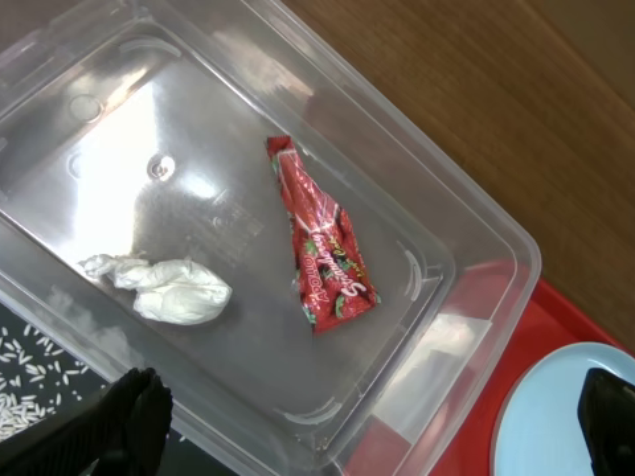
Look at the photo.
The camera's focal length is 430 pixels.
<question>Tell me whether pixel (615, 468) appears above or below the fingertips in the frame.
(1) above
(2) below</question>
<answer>(2)</answer>
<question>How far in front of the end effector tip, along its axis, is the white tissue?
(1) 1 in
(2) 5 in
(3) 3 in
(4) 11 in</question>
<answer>(2)</answer>
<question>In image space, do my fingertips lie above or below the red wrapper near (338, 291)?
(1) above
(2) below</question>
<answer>(2)</answer>
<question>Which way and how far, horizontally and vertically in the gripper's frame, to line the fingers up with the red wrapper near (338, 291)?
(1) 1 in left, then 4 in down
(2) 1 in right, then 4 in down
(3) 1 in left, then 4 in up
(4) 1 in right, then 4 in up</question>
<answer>(1)</answer>
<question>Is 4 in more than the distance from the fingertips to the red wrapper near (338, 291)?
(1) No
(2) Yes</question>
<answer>(1)</answer>
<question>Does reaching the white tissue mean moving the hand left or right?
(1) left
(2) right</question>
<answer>(1)</answer>
